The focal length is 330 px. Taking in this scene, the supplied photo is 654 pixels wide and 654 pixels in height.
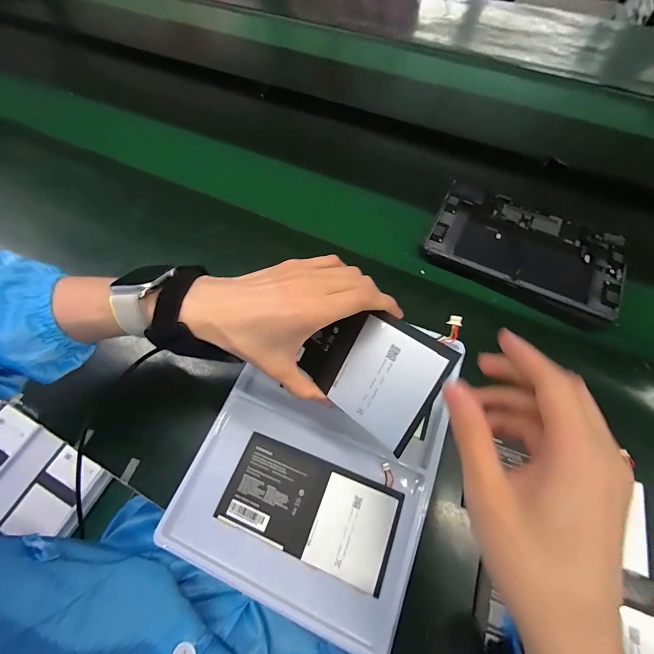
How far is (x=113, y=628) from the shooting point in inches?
10.39

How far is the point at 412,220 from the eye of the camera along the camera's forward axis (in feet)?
1.64

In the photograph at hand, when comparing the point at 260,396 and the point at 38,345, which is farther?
the point at 260,396

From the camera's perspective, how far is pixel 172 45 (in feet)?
2.87

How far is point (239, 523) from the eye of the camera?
12.92 inches

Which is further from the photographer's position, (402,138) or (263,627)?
(402,138)

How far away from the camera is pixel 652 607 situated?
0.29 meters

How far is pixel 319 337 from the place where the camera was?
294 mm

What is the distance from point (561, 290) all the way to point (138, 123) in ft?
2.68

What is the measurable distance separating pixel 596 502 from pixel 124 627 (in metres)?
0.36

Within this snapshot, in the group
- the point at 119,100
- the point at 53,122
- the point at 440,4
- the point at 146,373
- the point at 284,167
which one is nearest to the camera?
the point at 146,373

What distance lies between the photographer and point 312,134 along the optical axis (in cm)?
69.9

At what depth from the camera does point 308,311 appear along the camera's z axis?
241mm

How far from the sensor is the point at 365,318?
0.27 meters

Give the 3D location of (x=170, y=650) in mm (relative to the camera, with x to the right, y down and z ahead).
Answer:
(-133, 274, 278)

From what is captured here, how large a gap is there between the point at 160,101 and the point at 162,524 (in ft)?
2.91

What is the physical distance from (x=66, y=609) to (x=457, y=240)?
1.818ft

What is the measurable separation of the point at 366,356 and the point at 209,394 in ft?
0.76

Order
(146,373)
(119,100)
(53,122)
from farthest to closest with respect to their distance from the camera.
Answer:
(119,100) → (53,122) → (146,373)

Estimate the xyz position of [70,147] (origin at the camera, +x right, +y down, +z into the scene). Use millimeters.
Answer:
(-482, -336, 615)

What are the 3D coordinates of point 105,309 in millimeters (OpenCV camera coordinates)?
(-172, -14, 254)

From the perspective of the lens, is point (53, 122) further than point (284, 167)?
Yes

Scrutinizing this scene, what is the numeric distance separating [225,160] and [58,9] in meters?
0.93
